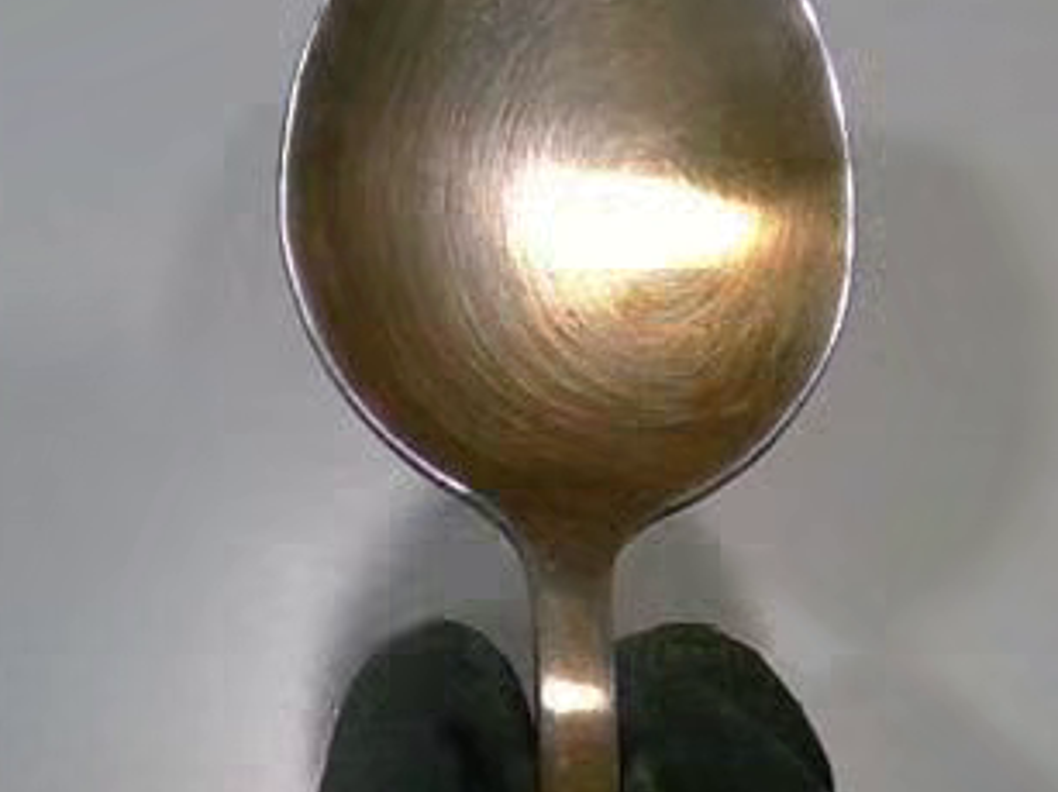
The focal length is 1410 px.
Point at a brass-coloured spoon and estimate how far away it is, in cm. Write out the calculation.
Location: (570, 156)
Endpoints: (397, 444), (849, 249)
Apparent size = √((849 − 397)² + (444 − 249)²) = 492 px
Real size ≈ 4.0 cm
Distance = focal length × real size / apparent size = 1410 × 4.0 / 492 = 11.5 cm
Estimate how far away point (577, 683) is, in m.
0.100
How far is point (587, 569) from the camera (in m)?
0.107
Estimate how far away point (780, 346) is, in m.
0.112
